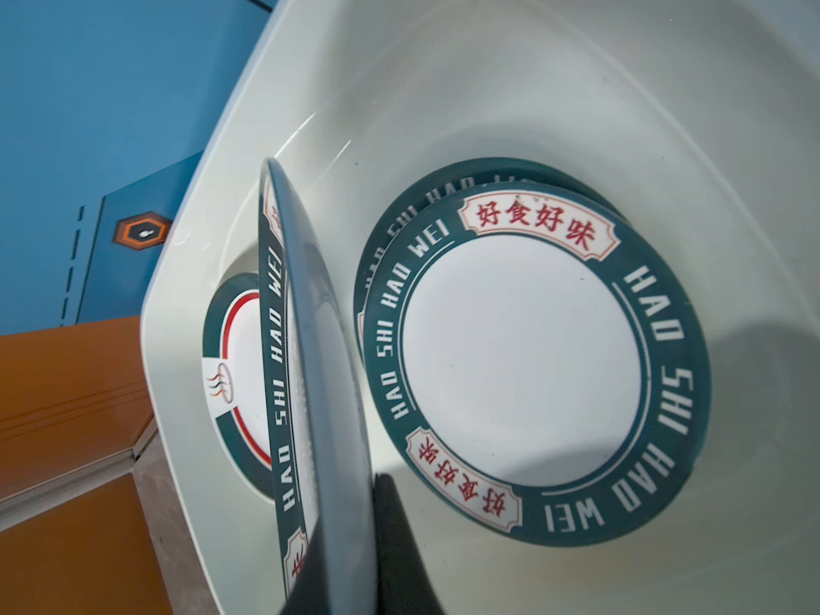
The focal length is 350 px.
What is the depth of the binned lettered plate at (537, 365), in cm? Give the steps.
Real size ~ 17.4 cm
Edges: (422, 479), (652, 248)
Apparent size = sqrt((652 - 422)**2 + (479 - 248)**2) = 326 px
Distance = focal length * real size / apparent size = 350 * 17.4 / 326 = 18.7 cm
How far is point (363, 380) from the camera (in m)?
0.289
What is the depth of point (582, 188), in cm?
16.0
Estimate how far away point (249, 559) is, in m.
0.349
